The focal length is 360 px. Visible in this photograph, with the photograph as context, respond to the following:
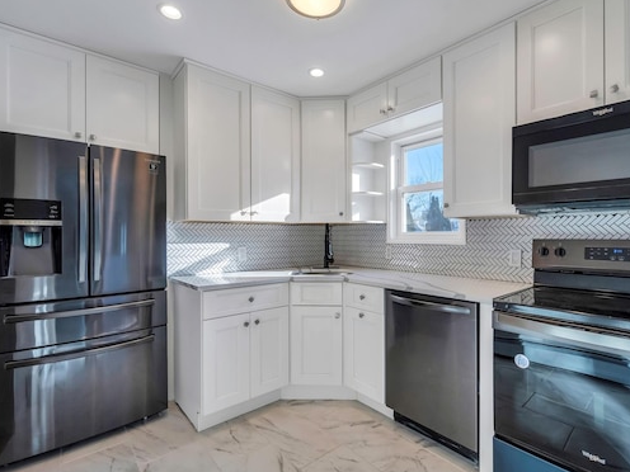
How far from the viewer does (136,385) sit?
2.36 m

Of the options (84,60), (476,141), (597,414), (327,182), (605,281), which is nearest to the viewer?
(597,414)

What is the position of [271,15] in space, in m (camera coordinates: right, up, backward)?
(-0.22, 1.15, -1.88)

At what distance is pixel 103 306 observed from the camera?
2243 mm

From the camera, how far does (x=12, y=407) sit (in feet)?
6.59

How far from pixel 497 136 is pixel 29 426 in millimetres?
2946

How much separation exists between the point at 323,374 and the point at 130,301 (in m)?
1.36

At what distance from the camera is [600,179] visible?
55.9 inches

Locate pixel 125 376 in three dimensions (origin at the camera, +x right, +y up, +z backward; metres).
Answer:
(-1.16, -0.87, -2.32)

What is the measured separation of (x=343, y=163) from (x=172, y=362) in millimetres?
1981

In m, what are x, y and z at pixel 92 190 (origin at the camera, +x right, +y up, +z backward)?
(-1.28, 0.26, -2.21)

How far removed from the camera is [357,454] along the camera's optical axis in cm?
195

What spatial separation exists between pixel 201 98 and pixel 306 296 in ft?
5.04

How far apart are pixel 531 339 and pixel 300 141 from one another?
224 centimetres

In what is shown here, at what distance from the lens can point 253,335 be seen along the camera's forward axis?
7.94 ft

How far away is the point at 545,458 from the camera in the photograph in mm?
1383

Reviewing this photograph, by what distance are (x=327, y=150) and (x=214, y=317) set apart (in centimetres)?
157

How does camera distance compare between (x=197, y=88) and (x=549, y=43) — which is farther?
(x=197, y=88)

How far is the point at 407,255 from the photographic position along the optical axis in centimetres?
280

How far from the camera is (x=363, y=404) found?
8.19ft

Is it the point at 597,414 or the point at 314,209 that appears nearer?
the point at 597,414

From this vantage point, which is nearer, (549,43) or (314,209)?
(549,43)

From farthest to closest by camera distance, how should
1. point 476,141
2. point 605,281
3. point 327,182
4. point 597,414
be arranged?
point 327,182, point 476,141, point 605,281, point 597,414
